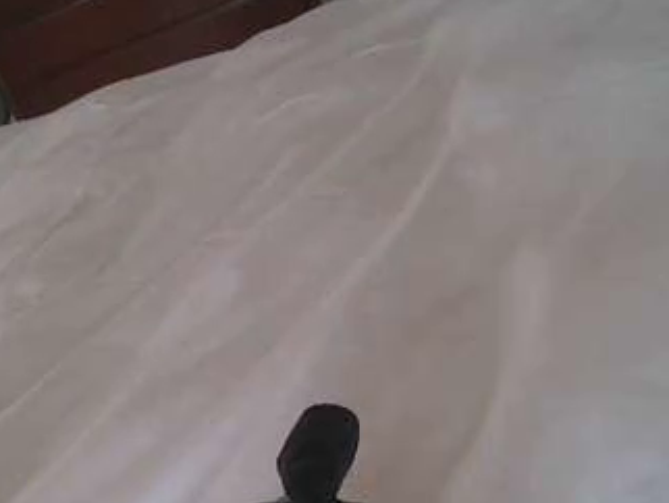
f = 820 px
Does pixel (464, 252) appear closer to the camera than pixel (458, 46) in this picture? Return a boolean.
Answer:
True
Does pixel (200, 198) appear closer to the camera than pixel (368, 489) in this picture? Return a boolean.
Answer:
False
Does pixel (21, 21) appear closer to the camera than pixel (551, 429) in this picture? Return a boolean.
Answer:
False
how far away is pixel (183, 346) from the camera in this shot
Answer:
~0.482 m.
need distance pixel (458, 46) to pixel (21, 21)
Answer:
~2.309 m.
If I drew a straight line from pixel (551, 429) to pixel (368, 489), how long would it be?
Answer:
~0.077 m.
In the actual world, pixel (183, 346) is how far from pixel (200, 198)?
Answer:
~0.240 m.
